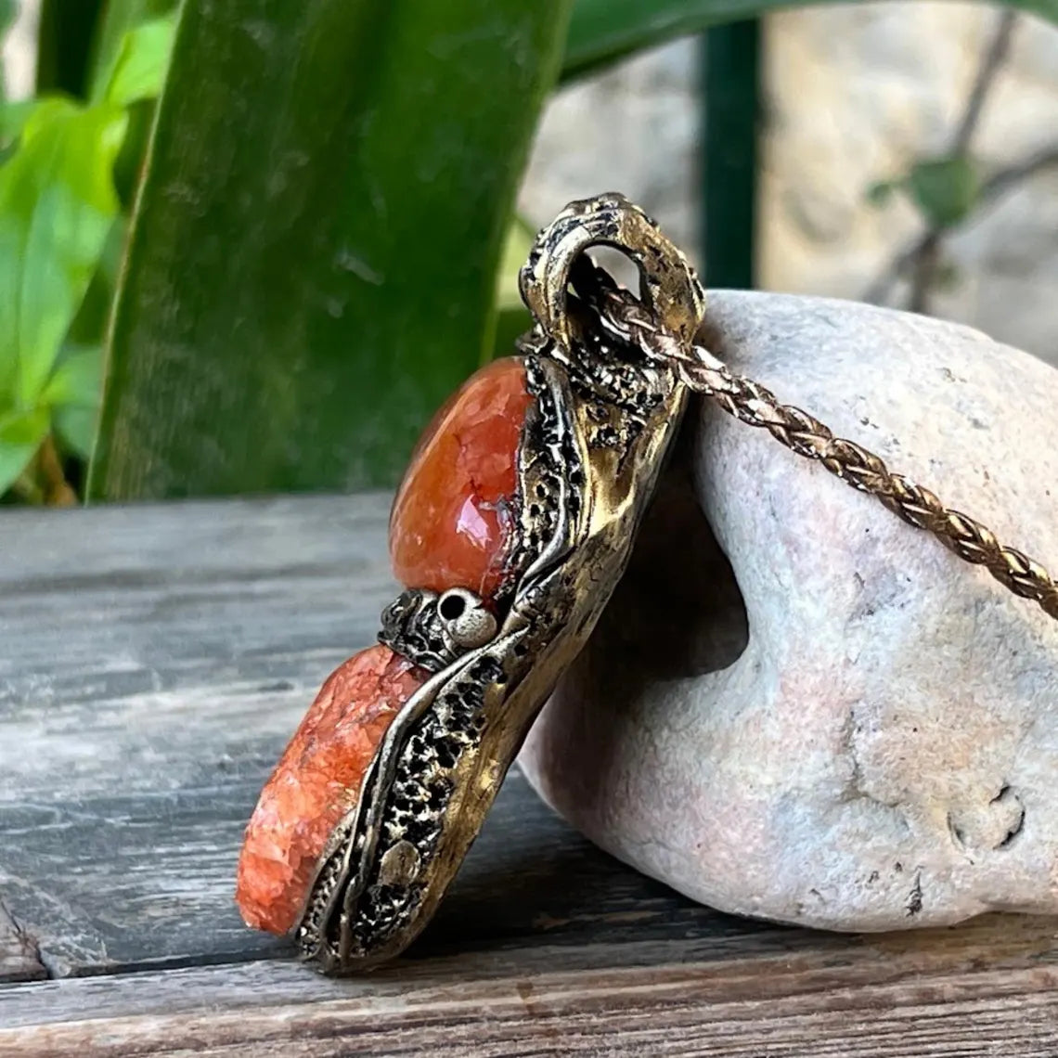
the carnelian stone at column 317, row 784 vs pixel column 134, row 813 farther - pixel column 134, row 813
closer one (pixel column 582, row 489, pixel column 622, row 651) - pixel column 582, row 489
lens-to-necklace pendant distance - 15.1 centimeters
